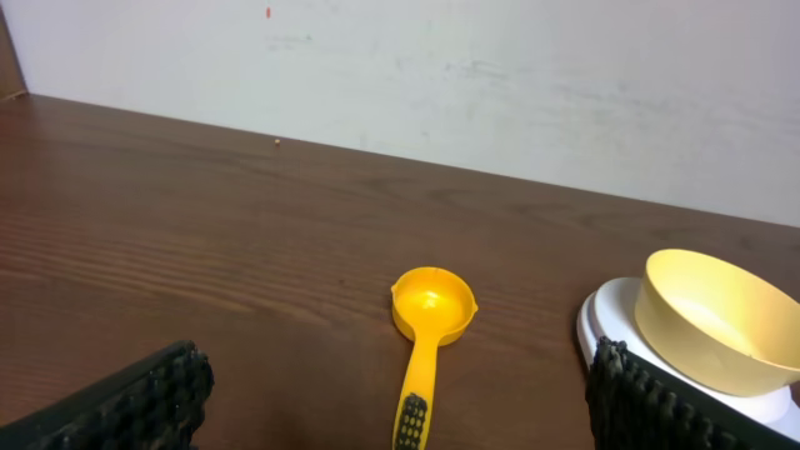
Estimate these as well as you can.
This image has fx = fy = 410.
Question: Please determine whether the pale-yellow bowl near (x=718, y=319) exceeds 100 millimetres in straight-line distance from the gripper's fingertips.
A. Yes B. No
Answer: A

Question: Would a rightward motion of the gripper carry it away from the white scale near (x=770, y=408)?
A. Yes B. No
Answer: B

Question: The white scale near (x=770, y=408) is fixed in place; which horizontal direction should the yellow scoop near (x=434, y=306) be shifted to reach it?
A. left B. right
Answer: B

